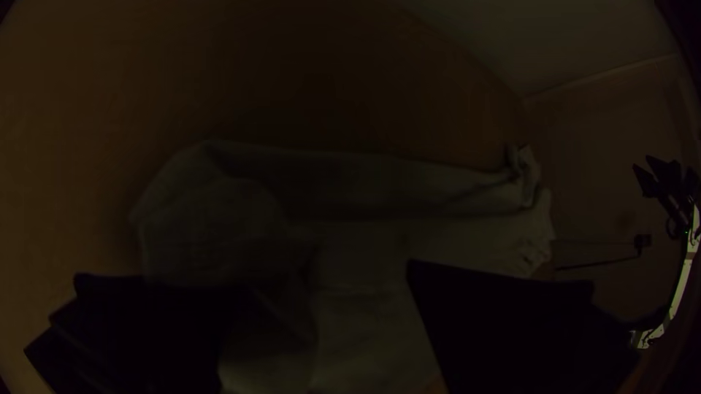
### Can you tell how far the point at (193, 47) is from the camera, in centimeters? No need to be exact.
It's 11 centimeters away.

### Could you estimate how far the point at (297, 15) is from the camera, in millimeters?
It's 149 millimeters away.

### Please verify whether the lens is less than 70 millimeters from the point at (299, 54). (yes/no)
No.

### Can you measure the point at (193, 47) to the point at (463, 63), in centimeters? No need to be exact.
My estimate is 37 centimeters.

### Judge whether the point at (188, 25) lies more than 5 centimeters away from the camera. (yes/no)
Yes.

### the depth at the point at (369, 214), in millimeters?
Its depth is about 147 millimeters.

